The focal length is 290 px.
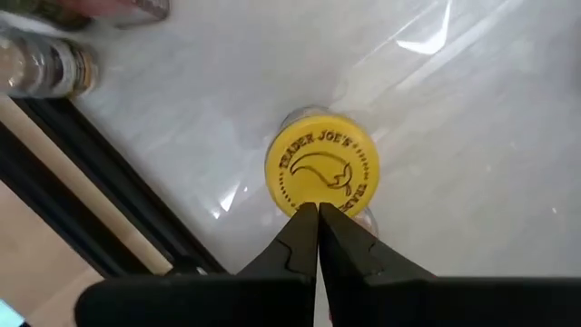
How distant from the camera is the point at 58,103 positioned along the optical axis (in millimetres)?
222

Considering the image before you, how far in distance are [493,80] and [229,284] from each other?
25.6 centimetres

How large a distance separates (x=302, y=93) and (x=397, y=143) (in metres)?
0.084

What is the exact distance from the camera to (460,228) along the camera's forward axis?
249 millimetres

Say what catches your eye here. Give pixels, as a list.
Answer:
- yellow-lidded jar (321, 171)

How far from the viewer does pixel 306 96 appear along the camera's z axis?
224 millimetres

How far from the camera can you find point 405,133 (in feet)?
0.754

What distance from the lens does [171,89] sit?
0.739 ft

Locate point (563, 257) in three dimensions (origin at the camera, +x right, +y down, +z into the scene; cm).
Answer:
(23.6, 8.0, 25.4)

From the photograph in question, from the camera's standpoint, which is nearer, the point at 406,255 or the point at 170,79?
the point at 170,79

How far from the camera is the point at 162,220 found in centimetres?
24.2

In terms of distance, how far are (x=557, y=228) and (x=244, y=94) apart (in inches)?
11.19

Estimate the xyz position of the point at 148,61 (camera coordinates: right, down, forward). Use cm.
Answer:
(-10.9, -7.9, 22.0)

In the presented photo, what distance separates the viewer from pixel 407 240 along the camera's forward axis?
253mm

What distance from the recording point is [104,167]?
235mm

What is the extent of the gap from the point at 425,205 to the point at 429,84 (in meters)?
0.097

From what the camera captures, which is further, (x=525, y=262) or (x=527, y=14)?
(x=525, y=262)
